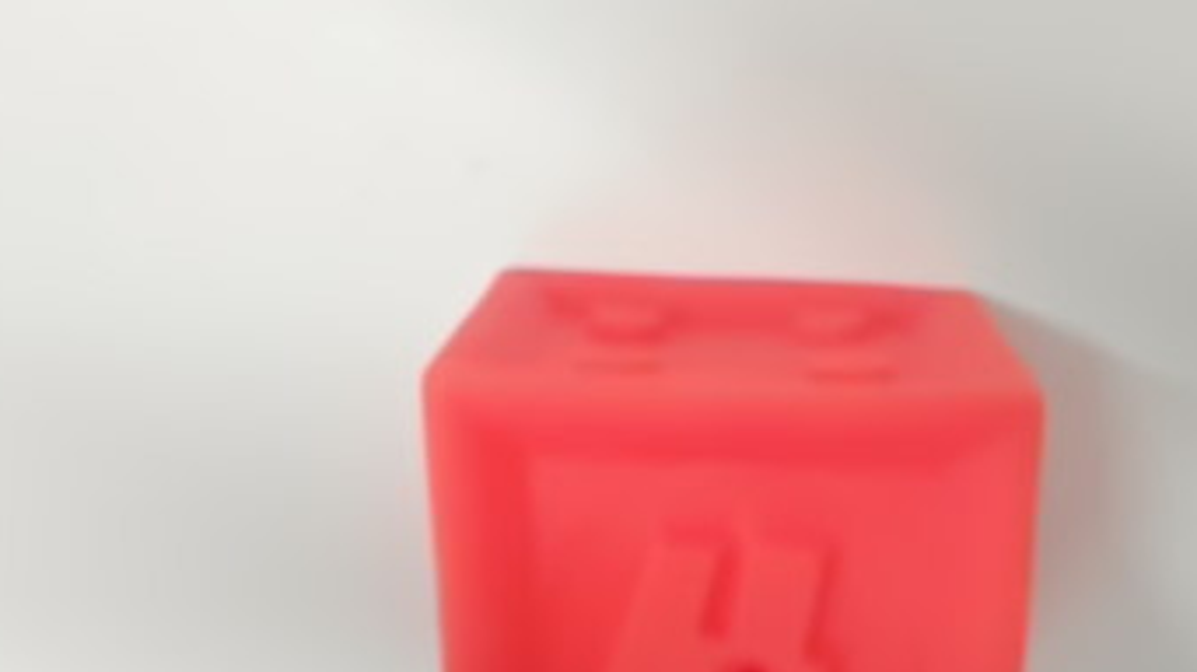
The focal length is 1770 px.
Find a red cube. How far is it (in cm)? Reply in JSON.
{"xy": [736, 505], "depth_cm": 15.8}
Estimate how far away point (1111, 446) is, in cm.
20.3
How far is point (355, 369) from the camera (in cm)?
20.0
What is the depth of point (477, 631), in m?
0.158
